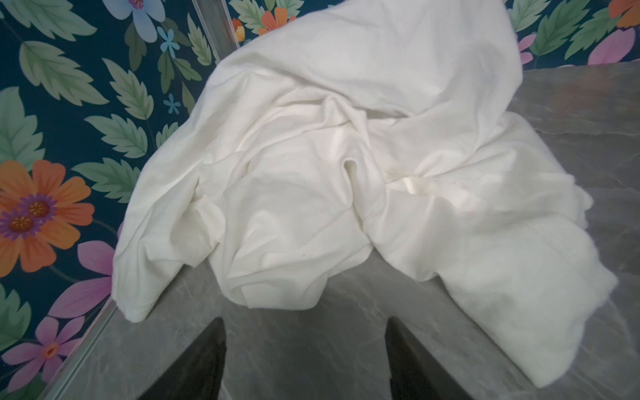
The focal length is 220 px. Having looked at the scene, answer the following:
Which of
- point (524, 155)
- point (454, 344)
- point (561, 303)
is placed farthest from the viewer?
point (524, 155)

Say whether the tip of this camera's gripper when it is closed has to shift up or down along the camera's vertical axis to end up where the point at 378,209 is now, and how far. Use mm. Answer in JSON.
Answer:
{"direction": "up", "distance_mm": 46}

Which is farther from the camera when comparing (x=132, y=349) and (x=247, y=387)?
(x=132, y=349)

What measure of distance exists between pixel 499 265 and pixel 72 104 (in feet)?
1.333

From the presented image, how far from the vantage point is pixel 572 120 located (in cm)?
25.7

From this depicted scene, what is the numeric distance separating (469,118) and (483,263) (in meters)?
0.104

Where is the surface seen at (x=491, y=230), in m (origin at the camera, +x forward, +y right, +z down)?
(0.150, 0.124, 0.018)

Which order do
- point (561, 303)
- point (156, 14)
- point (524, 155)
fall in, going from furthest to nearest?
point (156, 14)
point (524, 155)
point (561, 303)

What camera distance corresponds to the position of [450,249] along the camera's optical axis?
0.511ft

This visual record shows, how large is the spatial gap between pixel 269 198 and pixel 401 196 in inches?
4.22

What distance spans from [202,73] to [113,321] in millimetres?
380

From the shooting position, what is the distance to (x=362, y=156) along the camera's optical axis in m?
0.162

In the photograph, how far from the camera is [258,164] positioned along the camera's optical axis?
16.4 cm

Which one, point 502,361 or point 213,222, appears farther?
point 213,222

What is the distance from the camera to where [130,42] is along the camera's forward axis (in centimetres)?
28.9

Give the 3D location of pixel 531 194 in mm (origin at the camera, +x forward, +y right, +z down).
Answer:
(161, 163, -6)

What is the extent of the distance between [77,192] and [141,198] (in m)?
0.090

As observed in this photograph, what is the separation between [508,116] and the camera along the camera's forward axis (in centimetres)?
19.8

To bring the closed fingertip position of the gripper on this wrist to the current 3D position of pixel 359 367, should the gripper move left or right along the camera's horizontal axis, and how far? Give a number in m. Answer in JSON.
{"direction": "right", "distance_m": 0.036}

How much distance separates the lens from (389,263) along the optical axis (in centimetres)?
19.3

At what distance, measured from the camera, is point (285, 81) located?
0.185m

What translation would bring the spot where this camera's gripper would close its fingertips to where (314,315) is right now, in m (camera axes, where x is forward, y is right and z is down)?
(0.084, 0.006, 0.034)

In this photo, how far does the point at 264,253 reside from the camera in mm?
177

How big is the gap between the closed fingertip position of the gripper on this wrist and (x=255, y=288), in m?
0.086

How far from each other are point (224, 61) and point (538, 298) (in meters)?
0.273

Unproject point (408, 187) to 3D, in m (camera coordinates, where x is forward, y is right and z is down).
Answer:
(0.200, 0.091, -0.012)

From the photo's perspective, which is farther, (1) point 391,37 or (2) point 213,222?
(2) point 213,222
